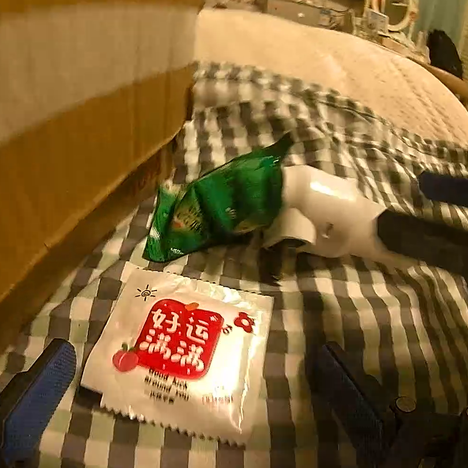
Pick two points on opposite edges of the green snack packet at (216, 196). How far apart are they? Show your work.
Real size ≈ 3.4 cm
Endpoints: (207, 173), (234, 238)
Size in pixels = √((234 − 207)² + (238 − 173)²) = 70 px
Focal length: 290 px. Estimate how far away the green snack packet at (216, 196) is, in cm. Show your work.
Depth = focal length × real size ÷ size in pixels = 290 × 3.4 ÷ 70 = 14.1 cm
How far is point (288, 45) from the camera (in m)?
0.265
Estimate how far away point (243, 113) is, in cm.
19.6
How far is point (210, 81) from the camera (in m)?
0.206
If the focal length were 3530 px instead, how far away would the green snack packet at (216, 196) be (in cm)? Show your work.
Depth = focal length × real size ÷ size in pixels = 3530 × 3.4 ÷ 70 = 171.5 cm
